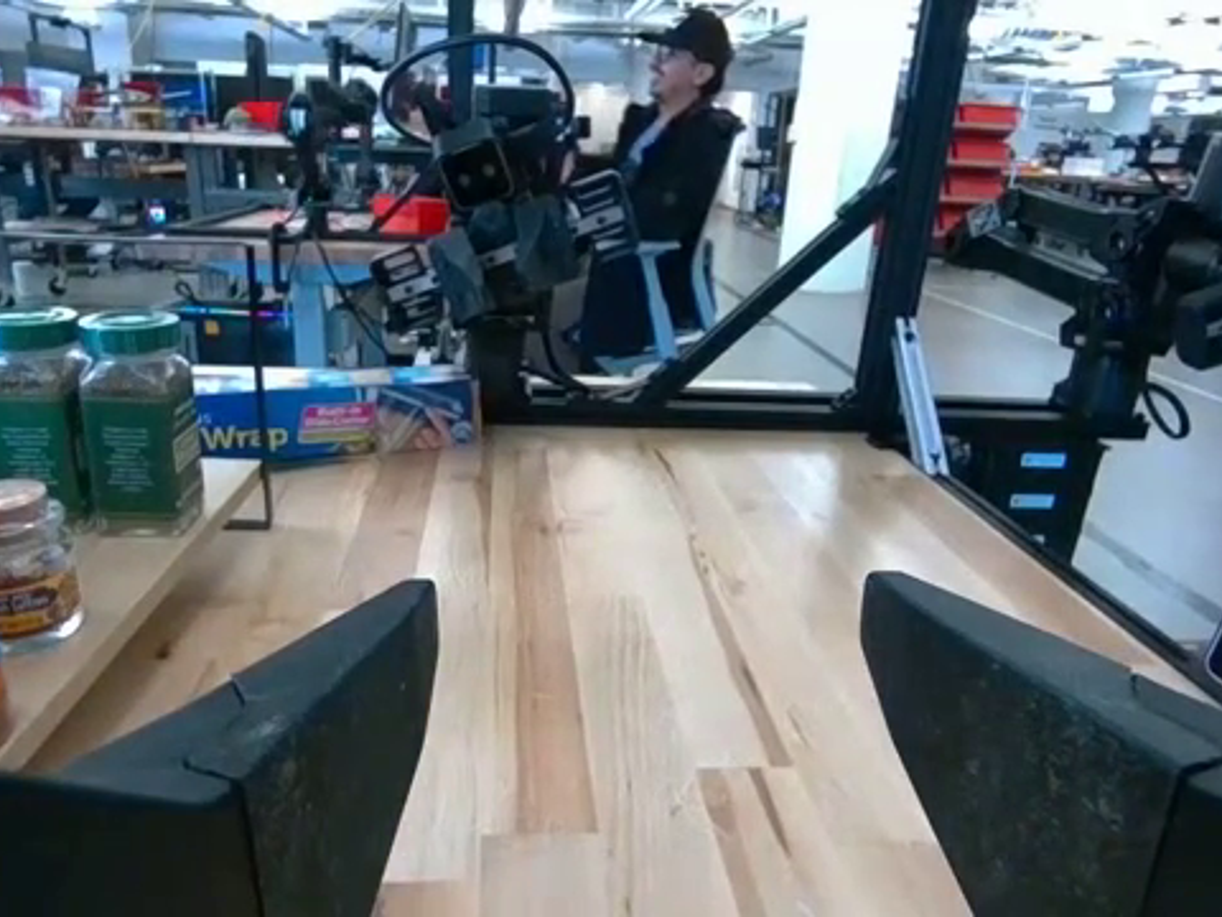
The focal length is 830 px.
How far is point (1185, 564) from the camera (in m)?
2.116
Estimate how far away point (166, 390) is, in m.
0.398
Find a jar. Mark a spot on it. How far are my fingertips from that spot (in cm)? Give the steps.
Where the fingertips would meet: pixel (654, 611), depth ≈ 11.0 cm
Jar: pixel (141, 419), depth ≈ 39.5 cm
Forward = object depth - fingertip depth = 39.5 - 11.0 = 28.5 cm
Right of the fingertips ≈ -22.0 cm
Down from the fingertips ≈ -4.2 cm
Total distance = √(forward² + right² + down²) = √(28.5² + (-22.0)² + (-4.2)²) = 36.2 cm
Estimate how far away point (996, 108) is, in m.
3.638
